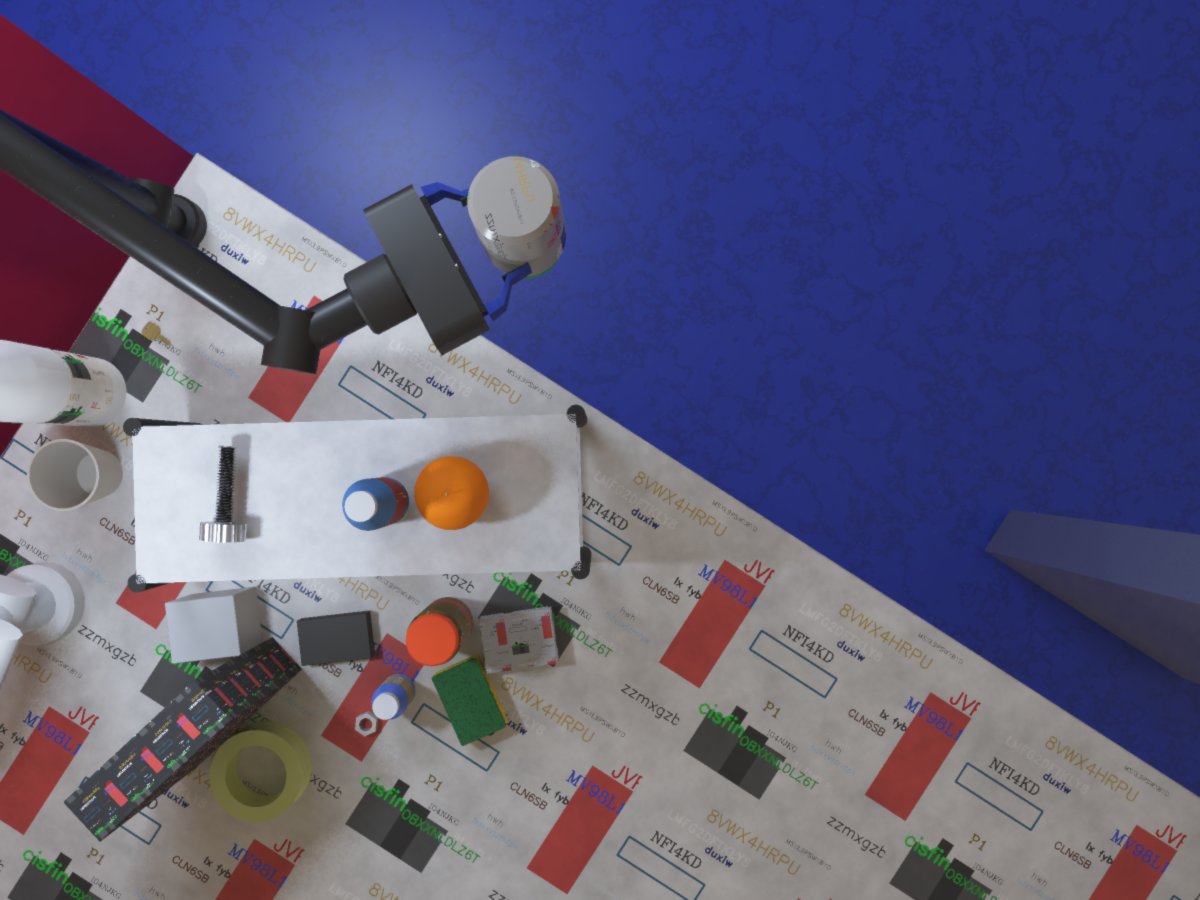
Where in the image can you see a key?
[154,333]

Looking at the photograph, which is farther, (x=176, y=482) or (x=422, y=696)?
(x=422, y=696)

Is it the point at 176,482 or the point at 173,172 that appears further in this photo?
the point at 173,172

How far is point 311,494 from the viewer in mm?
1277

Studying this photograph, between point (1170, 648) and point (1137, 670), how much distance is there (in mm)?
320

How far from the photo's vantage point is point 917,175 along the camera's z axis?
2.34 metres

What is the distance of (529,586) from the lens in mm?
1484

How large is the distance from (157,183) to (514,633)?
2.247 ft

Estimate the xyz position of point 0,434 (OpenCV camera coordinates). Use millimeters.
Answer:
(-1050, -27, 2037)

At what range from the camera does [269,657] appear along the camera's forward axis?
55.89 inches

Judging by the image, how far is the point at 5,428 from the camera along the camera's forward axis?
6.695 ft

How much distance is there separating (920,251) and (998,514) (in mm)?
552

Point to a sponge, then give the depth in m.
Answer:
(469, 700), 1.451 m

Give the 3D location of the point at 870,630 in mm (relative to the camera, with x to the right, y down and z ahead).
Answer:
(345, 230, 1483)

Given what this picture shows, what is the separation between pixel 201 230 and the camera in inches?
57.71

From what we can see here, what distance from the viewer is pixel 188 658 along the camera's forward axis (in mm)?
1391

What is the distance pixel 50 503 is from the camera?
4.567 feet

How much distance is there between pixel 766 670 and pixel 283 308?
0.77 meters

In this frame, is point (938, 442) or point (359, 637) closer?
point (359, 637)
